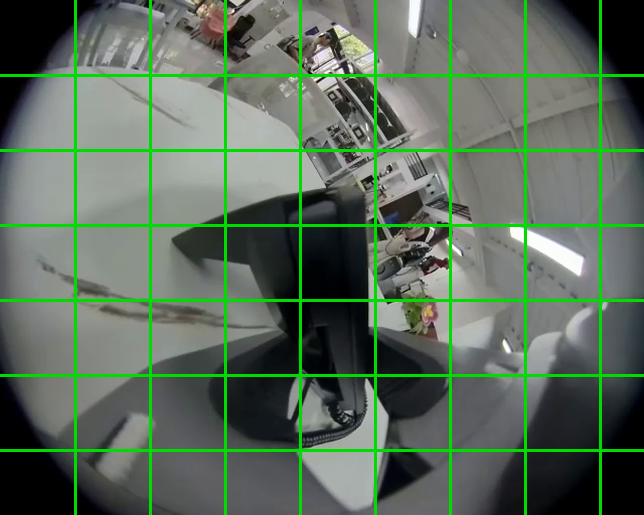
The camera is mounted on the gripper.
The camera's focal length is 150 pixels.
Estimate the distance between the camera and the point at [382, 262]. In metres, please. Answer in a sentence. In camera coordinates, the point at [382, 262] has a depth of 1.99 metres.
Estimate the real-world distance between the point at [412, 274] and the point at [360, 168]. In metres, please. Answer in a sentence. The point at [412, 274] and the point at [360, 168] sit about 2.95 metres from each other.
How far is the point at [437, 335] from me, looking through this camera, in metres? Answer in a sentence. The point at [437, 335] lies at roughly 2.75 metres from the camera.
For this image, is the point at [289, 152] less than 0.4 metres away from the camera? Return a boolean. true
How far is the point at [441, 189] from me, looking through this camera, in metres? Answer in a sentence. The distance from the camera to the point at [441, 189] is 7.50 metres.
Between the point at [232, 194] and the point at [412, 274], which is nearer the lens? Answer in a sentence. In the depth comparison of the point at [412, 274] and the point at [232, 194], the closer one is the point at [232, 194].
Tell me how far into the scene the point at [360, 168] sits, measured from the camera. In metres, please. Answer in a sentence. In this image, the depth of the point at [360, 168] is roughly 2.72 metres.
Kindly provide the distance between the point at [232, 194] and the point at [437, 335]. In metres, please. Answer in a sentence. The vector from the point at [232, 194] to the point at [437, 335] has a length of 4.16 metres.
